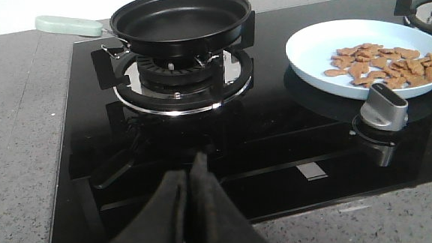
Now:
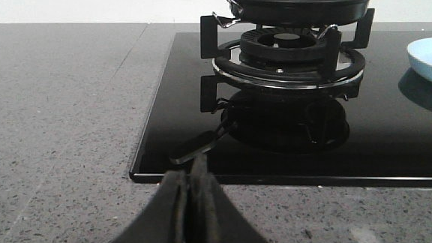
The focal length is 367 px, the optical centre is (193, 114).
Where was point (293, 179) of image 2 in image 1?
hidden
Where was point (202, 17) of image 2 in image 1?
[92, 52]
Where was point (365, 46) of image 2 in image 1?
[252, 44]
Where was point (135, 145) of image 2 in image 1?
[48, 220]
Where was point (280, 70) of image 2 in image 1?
[177, 94]
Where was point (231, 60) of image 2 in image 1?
[131, 85]
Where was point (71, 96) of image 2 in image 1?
out of view
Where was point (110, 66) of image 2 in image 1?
[9, 108]
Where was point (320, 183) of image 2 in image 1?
hidden
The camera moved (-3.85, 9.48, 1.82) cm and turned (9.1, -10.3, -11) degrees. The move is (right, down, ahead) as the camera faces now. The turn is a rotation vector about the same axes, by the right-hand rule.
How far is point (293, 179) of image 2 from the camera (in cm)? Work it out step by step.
Same point in image 1: hidden, so can't triangulate
Depth by eye: about 24.8 cm
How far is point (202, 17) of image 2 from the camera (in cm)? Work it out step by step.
Same point in image 1: (92, 52)
Lens distortion: small
With the camera's turn undone = (92, 52) rotated by (-9.1, 10.3, 11) degrees = (169, 101)
Parallax in y = 101 - 17 = 84 px
Pixels from centre = 101 - 114 = -13 px
Depth = (focal length * move down - pixels from centre * move ahead) / parallax = (367 * 9.48 - (-13) * 1.82) / 84 = (3479.16 - (-23.66)) / 84 = 3502.82 / 84 = 41.7 cm
